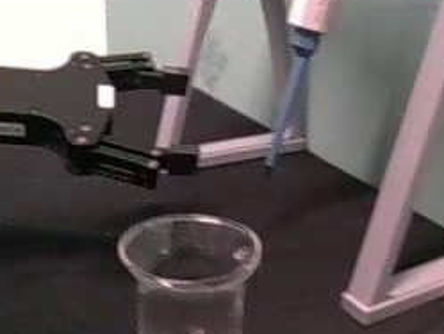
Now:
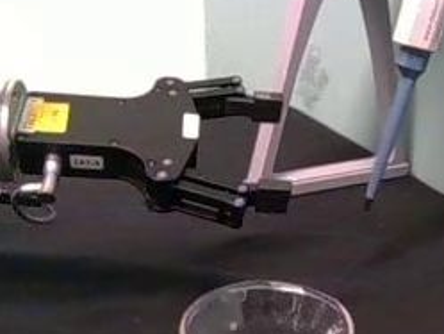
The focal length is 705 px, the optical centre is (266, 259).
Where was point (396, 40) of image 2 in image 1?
[290, 22]
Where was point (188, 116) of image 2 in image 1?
[102, 88]
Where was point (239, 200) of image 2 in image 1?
[153, 163]
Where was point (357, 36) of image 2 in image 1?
[255, 20]
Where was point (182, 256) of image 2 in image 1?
[95, 223]
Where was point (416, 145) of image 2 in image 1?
[310, 121]
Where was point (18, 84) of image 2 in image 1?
out of view
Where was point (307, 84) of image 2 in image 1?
[208, 65]
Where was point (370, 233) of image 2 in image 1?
[269, 201]
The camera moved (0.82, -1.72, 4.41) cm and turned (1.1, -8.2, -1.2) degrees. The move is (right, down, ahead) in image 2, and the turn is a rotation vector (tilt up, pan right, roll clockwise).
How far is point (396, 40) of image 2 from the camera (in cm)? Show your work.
In image 1: (290, 22)
Lens distortion: small
Corrected for the turn = (290, 22) rotated by (-1.1, 8.2, 1.2) degrees = (397, 35)
Parallax in y = 35 − 40 = -5 px, too small to triangulate
Estimated depth ≈ 41.8 cm
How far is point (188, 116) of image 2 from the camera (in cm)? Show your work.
In image 1: (102, 88)
Lens distortion: small
Corrected for the turn = (102, 88) rotated by (-1.1, 8.2, 1.2) degrees = (209, 104)
Parallax in x = 209 − 188 = 21 px
Pixels from centre = 209 − 266 = -57 px
Depth = (focal length × move right − pixels from centre × move ahead) / parallax = (705 × 0.82 − (-57) × 4.41) / 21 = (578.1 − (-251.37)) / 21 = 829.47 / 21 = 39.5 cm
